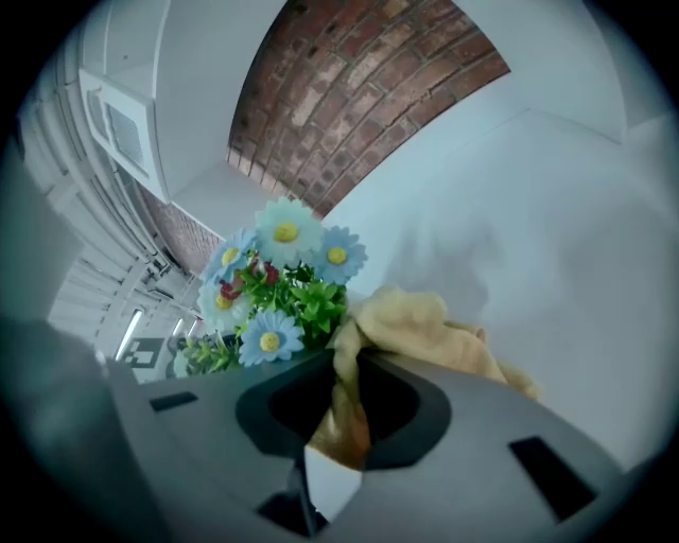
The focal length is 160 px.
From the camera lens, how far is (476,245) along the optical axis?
0.470ft

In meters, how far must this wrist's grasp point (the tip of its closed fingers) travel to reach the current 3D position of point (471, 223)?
0.203

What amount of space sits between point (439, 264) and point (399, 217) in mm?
163

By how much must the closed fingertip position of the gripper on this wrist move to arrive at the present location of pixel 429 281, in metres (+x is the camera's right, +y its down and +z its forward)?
(0.107, -0.039, 0.068)

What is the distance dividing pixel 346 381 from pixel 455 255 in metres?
0.169

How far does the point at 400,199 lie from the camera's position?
13.21 inches

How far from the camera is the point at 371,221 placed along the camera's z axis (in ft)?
1.304

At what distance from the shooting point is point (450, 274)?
156mm

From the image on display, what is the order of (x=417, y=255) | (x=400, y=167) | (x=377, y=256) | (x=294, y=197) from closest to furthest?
(x=417, y=255) < (x=377, y=256) < (x=400, y=167) < (x=294, y=197)

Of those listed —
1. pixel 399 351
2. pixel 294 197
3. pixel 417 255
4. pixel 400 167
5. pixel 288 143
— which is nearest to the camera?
pixel 399 351

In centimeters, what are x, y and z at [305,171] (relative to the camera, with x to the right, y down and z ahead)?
(-13.3, -33.6, 49.0)

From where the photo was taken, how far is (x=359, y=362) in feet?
0.319

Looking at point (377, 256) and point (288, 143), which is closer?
point (377, 256)

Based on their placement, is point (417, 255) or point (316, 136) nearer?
point (417, 255)

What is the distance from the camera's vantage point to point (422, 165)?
31.8 cm

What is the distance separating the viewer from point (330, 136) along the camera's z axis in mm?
379

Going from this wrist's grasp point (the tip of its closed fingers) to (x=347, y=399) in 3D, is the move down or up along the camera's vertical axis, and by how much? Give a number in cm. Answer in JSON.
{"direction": "down", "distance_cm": 3.8}

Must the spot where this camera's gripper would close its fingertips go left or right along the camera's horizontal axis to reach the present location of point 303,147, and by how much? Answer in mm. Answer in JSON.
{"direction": "left", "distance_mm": 118}

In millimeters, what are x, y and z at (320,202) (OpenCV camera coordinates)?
(-88, -258, 581)

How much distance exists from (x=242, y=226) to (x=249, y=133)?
13.25 inches

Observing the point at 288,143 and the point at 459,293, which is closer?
the point at 459,293

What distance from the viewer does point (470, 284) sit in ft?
0.430

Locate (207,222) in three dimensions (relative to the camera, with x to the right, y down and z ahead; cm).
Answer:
(-38.4, -13.3, 36.1)

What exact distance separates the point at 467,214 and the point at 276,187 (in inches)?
25.20

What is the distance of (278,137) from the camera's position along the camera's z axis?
404 millimetres

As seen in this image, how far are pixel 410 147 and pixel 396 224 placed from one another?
0.636 ft

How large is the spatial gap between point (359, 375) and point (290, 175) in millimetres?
622
